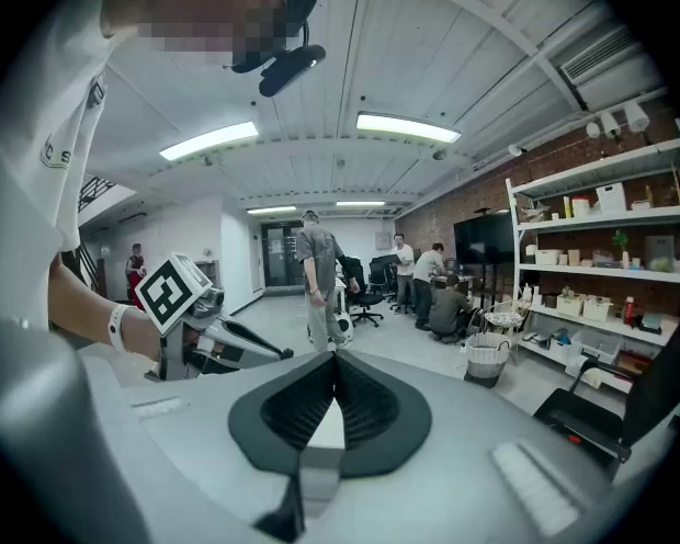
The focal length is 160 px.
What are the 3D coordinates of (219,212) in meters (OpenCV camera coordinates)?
(-2.574, -1.273, 2.990)

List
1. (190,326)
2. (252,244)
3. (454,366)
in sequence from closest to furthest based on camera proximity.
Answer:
1. (190,326)
2. (454,366)
3. (252,244)

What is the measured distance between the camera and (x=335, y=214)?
4702 mm

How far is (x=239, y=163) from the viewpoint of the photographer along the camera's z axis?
220.0 centimetres

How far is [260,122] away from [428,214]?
3.925 meters

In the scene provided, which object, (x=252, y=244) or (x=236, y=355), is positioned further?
(x=252, y=244)

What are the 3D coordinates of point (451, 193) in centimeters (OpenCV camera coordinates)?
(231.4, -161.4, 288.8)

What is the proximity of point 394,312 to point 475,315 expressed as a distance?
5.253ft

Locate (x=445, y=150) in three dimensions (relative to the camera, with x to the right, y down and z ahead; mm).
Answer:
(1722, -1952, 2064)

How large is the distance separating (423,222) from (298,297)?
163.70 inches

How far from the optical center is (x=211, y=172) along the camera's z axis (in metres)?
2.211

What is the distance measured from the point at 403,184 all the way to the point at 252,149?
10.353 ft

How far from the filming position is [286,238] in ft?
15.556

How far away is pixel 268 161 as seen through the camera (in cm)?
232.0

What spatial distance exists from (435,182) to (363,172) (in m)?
1.752

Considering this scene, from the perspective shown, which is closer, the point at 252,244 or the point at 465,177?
the point at 465,177

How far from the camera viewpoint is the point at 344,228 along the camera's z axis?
189.84 inches

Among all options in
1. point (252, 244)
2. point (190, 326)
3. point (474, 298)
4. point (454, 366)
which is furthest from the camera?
point (252, 244)

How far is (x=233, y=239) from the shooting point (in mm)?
3537

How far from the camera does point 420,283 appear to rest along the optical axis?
2463 millimetres

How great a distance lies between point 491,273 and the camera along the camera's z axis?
2.041 m

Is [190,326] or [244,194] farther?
[244,194]

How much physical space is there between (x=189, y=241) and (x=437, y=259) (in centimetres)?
492.1
